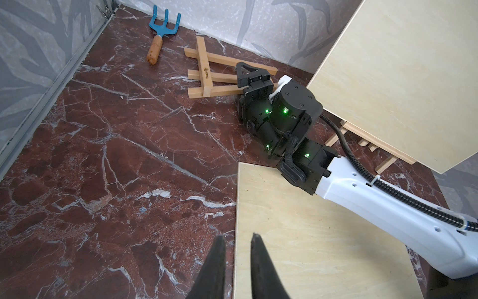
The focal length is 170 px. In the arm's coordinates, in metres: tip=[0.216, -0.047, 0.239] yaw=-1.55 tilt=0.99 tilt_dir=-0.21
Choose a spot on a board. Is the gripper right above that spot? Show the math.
Board: pixel (336, 258)
Going straight down, the gripper lands at: (196, 243)
Error right in the image ≈ 0.290 m
Error up in the image ≈ -0.029 m
Image right, in the arm's axes = (cos(yaw), sin(yaw)) = (cos(-1.55), sin(-1.55)) = (0.021, -1.000)
Image up, in the arm's axes = (-sin(yaw), cos(yaw)) = (1.000, 0.021)
Move = error right × image right + error up × image up = 0.290 × (0.021, -1.000) + (-0.029) × (1.000, 0.021) = (-0.023, -0.291) m
Goal = tip + move = (0.216, -0.047) + (-0.023, -0.291) = (0.193, -0.338) m
Distance to move = √((-0.023)² + (-0.291)²) = 0.292 m
Lined up (within 0.02 m)? 0.292 ≥ 0.02, so no
